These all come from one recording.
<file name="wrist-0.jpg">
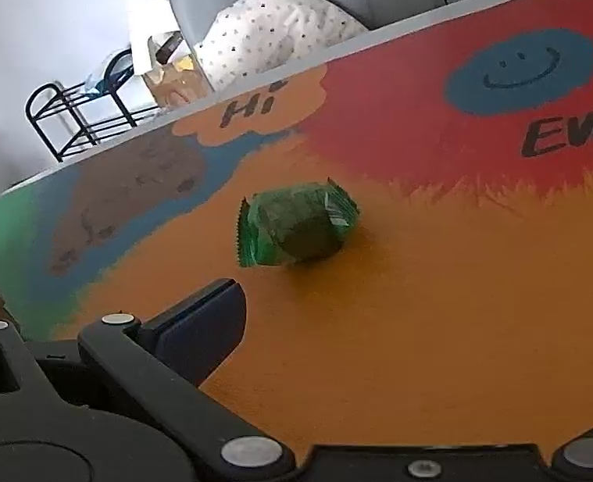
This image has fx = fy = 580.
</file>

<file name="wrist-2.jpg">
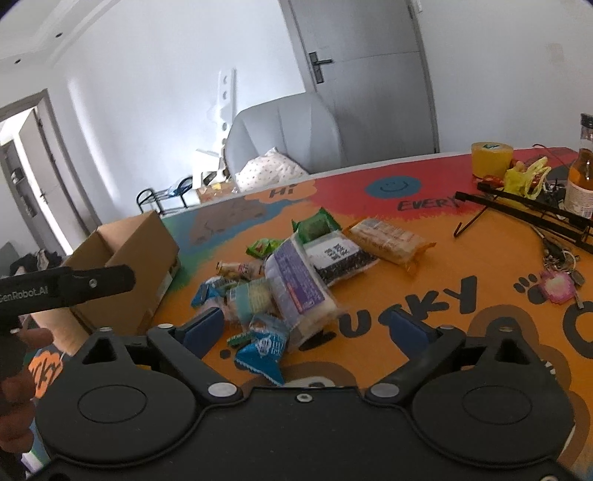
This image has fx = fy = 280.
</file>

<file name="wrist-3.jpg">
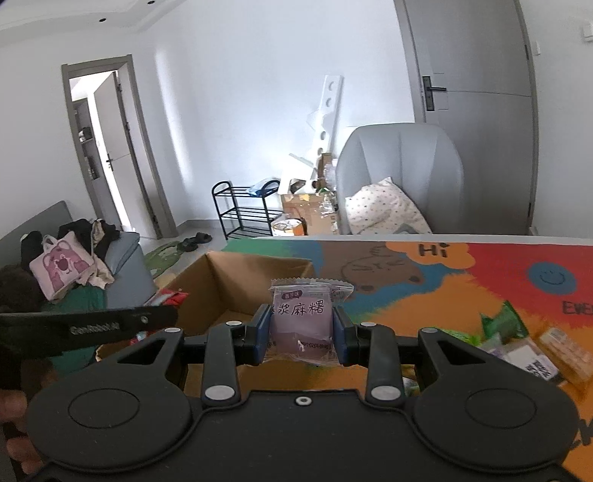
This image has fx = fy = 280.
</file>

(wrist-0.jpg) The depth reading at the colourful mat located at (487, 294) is 21.7cm.
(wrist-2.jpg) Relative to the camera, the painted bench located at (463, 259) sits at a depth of 26.2cm.
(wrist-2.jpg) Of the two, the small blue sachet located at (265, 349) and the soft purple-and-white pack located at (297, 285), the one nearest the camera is the small blue sachet.
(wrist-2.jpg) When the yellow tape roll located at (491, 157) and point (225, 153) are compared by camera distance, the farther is point (225, 153).
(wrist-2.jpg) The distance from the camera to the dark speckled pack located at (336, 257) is 27.8cm.
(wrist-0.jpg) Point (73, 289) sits 38.6cm from the camera.
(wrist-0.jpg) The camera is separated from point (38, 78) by 240.6cm.
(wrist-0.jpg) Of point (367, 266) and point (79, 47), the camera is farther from point (79, 47).
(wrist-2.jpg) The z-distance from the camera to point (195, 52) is 159.5cm.
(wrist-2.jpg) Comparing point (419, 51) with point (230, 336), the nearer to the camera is point (230, 336).
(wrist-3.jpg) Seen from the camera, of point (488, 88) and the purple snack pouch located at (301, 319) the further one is point (488, 88).
